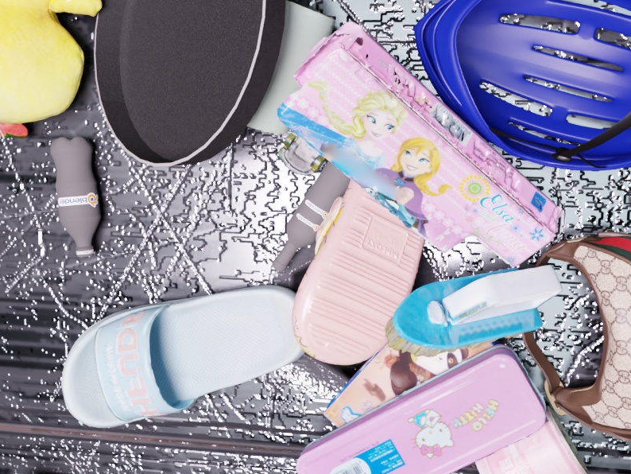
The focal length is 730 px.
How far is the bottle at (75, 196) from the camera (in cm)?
67.2
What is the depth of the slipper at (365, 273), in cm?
62.2
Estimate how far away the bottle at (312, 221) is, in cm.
64.5
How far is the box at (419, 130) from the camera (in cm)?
55.7
